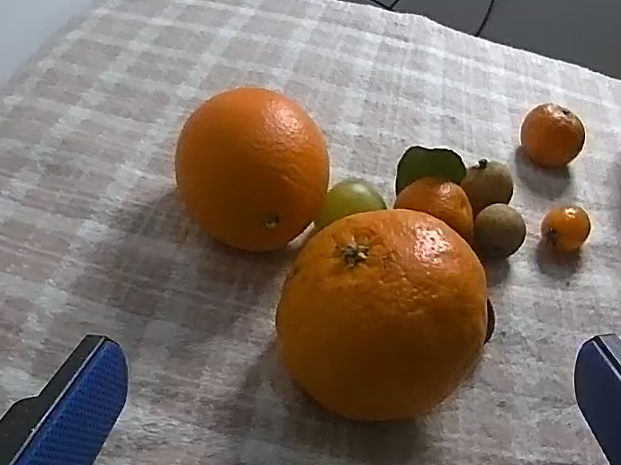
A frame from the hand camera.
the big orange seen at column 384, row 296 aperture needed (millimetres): 69
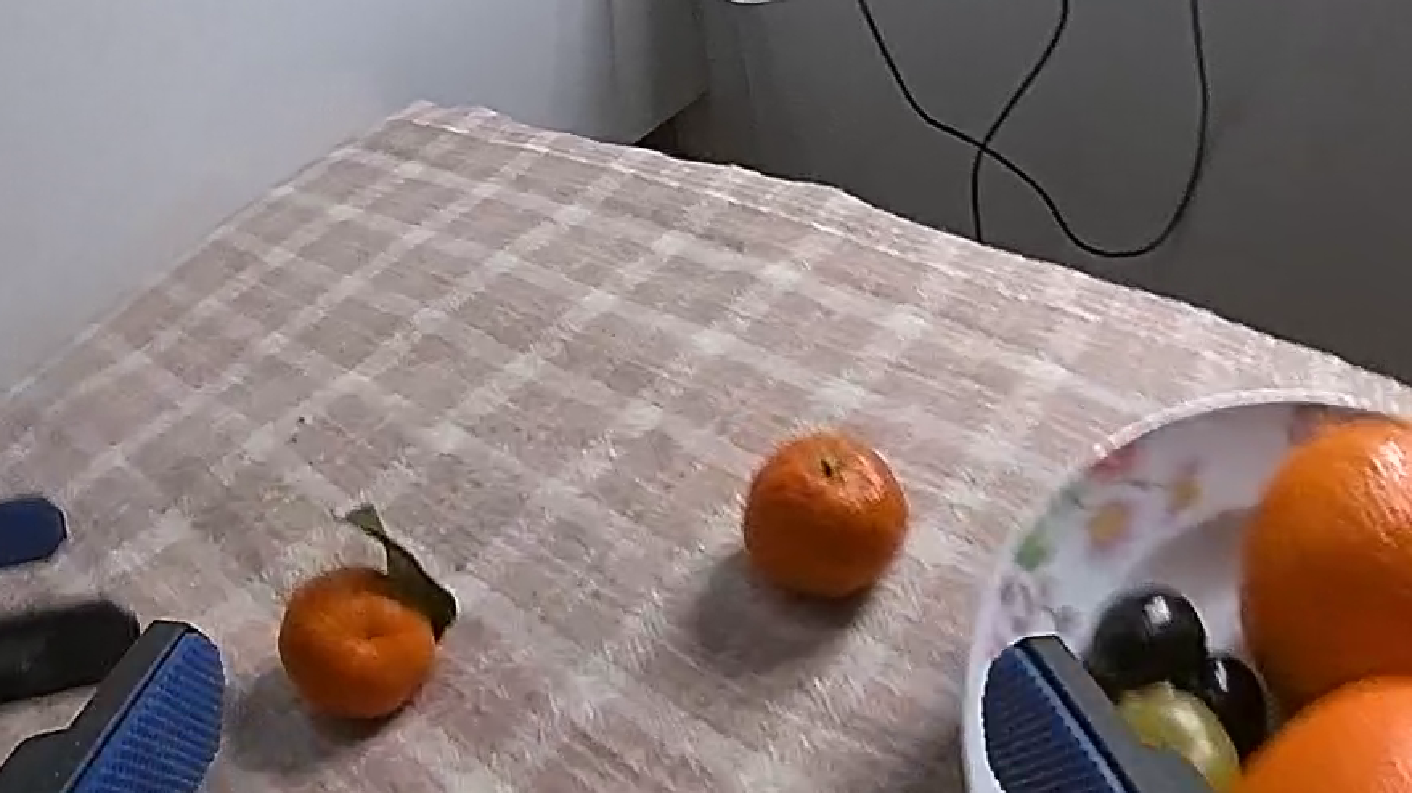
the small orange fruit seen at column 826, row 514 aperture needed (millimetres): 38
